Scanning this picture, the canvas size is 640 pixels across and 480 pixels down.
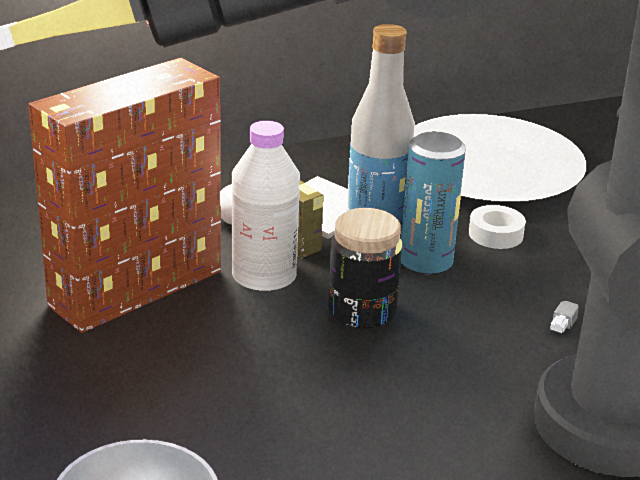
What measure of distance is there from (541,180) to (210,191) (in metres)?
0.421

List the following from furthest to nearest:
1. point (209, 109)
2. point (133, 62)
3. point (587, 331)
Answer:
point (133, 62) > point (209, 109) > point (587, 331)

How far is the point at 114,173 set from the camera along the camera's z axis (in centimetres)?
102.2

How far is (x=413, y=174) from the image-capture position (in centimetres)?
112.7

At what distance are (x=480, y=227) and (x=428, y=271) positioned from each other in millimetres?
89

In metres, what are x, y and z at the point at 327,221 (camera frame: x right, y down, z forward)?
(0.008, -0.019, 1.245)

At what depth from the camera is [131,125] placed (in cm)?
101.3

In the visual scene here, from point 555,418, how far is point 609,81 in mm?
747

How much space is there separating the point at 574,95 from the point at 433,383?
664 millimetres

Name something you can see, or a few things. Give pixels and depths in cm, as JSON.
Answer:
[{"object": "can", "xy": [432, 202], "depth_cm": 112.9}]

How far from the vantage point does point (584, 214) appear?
90.2 centimetres

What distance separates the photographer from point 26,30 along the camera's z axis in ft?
2.447

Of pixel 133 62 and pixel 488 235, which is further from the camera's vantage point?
pixel 133 62

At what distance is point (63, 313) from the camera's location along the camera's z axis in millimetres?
1085

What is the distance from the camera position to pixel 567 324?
110.3cm

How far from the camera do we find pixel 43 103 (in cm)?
100.0

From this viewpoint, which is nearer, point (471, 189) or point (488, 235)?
point (488, 235)

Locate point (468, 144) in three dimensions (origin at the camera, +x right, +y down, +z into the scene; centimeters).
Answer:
(17.4, -11.2, 141.4)
